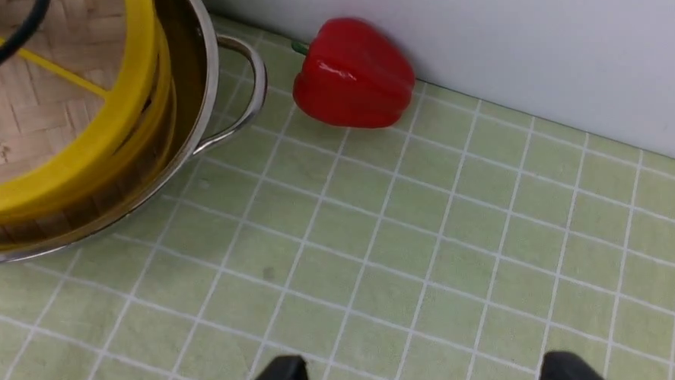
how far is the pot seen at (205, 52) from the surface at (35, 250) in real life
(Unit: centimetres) 17.5
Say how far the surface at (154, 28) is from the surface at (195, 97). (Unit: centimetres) 6.1
